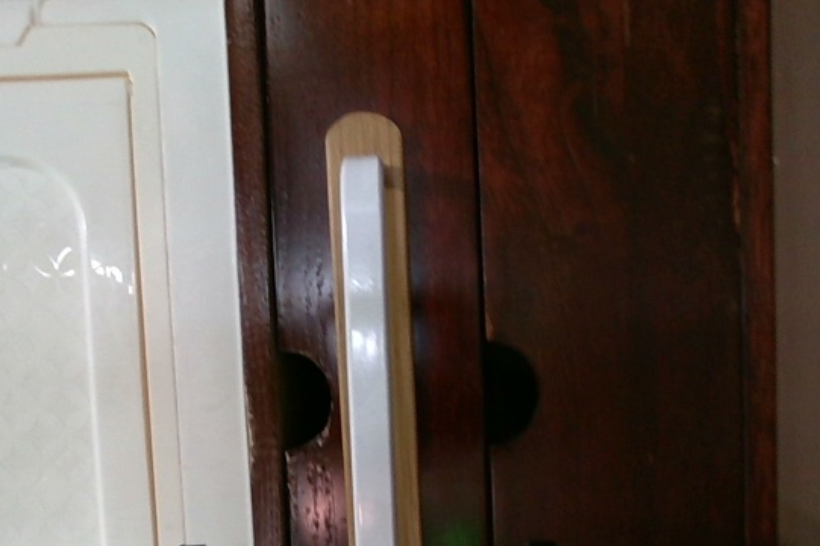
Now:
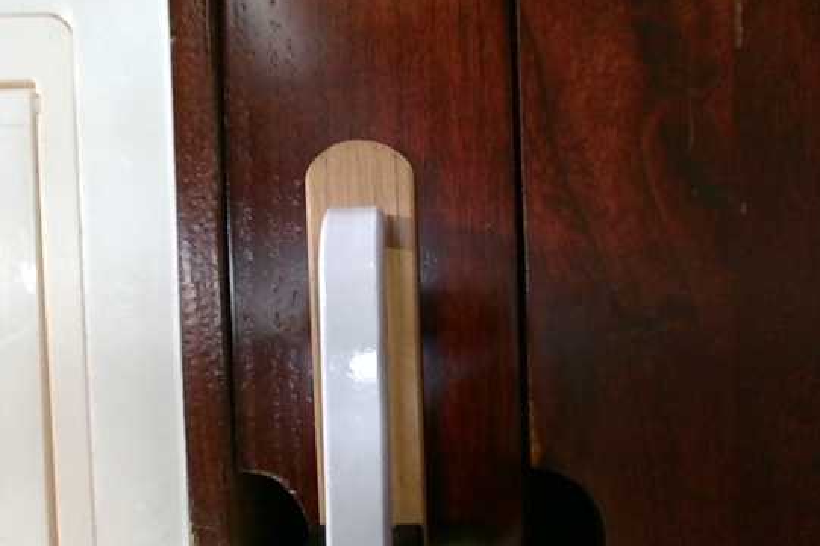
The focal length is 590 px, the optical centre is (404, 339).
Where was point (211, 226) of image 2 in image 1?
[258, 174]
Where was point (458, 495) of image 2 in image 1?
[435, 363]
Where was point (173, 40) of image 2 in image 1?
[228, 41]
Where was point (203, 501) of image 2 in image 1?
[254, 373]
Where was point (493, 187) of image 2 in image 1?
[457, 145]
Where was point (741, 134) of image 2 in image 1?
[629, 105]
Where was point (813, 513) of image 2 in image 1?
[681, 370]
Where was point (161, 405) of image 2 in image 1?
[223, 305]
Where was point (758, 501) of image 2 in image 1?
[644, 362]
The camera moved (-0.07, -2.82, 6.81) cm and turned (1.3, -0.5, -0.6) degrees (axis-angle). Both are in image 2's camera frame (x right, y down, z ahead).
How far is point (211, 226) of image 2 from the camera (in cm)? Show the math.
Match in image 1: (258, 174)
Lens distortion: small
Corrected for the turn = (258, 174) rotated by (-1.3, 0.5, 0.6) degrees = (266, 187)
Shift in x = 266 - 211 = 55 px
Pixels from centre = 266 - 404 = -138 px
Depth = (focal length · move right - pixels from centre · move ahead) / shift = (590 · (-0.07) - (-138) · 6.81) / 55 = (-41.3 - (-939.78)) / 55 = 898.48 / 55 = 16.3 cm
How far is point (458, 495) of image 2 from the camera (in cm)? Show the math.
Match in image 1: (435, 363)
Lens distortion: small
Corrected for the turn = (435, 363) rotated by (-1.3, 0.5, 0.6) degrees = (440, 377)
Shift in y = 377 - 495 = -118 px
Pixels from centre = 377 - 339 = 38 px
Depth = (focal length · move down - pixels from centre · move ahead) / shift = (590 · (-2.82) - 38 · 6.81) / (-118) = (-1663.8 - 258.78) / (-118) = -1922.58 / (-118) = 16.3 cm
